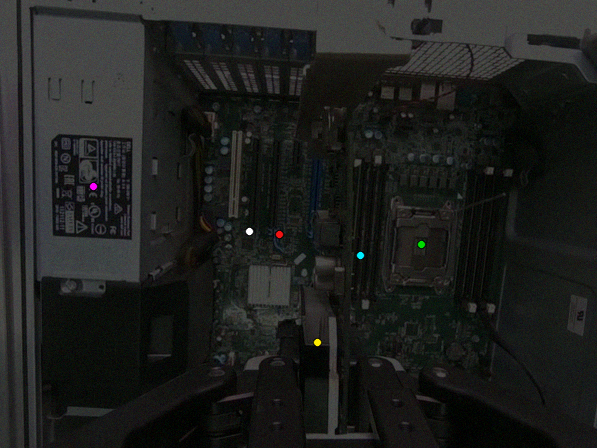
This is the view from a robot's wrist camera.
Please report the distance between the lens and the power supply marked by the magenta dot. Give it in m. 0.231
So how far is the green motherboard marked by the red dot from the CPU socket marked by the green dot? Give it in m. 0.150
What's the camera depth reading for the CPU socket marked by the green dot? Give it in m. 0.388
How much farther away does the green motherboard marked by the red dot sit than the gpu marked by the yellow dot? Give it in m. 0.264
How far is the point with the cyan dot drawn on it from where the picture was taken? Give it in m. 0.387
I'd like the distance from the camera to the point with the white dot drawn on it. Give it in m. 0.382
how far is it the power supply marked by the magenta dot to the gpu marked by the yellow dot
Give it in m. 0.187
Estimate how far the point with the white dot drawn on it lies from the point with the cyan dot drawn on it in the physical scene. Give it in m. 0.119
